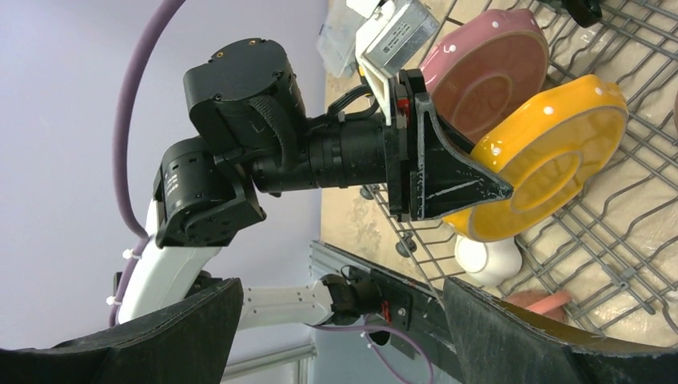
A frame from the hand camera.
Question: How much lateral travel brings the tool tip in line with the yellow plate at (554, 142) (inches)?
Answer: Right: 6.8 in

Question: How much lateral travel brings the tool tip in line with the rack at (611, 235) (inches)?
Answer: Right: 11.5 in

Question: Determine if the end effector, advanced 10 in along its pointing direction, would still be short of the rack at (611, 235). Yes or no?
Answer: No

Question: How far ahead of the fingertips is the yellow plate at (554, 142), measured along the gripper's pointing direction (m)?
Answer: 0.147 m

